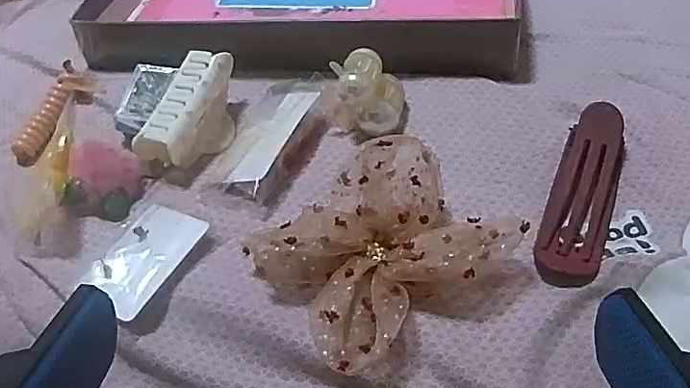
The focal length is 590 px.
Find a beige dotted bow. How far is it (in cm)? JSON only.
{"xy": [376, 249], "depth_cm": 24.7}
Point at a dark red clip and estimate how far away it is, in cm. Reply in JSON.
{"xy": [583, 206], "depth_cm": 27.0}
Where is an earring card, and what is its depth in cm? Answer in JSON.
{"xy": [150, 254], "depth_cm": 26.0}
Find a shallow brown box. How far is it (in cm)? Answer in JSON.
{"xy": [299, 57], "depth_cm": 36.3}
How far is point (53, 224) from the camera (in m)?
0.290
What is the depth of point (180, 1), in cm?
45.5
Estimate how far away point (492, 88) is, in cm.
33.9
